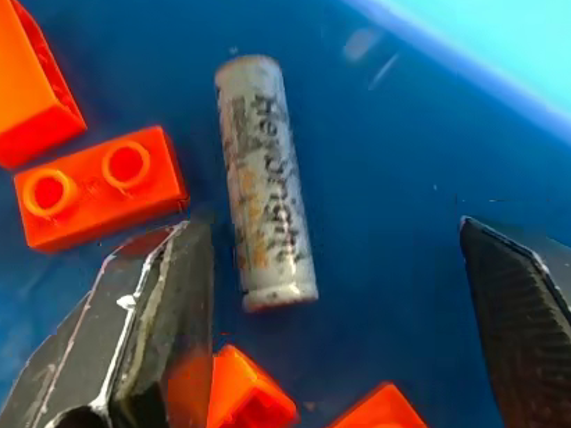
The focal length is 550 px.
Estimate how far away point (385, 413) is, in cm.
9.1
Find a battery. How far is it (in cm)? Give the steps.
Pixel: (267, 184)
Opposite edges: (243, 57), (281, 304)
Size in the image = √((281 − 243)² + (304 − 57)²) = 250 px
Actual size ≈ 4.9 cm
Depth = focal length × actual size ÷ size in the image = 550 × 4.9 ÷ 250 = 10.8 cm
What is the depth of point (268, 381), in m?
0.099
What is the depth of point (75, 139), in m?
0.117
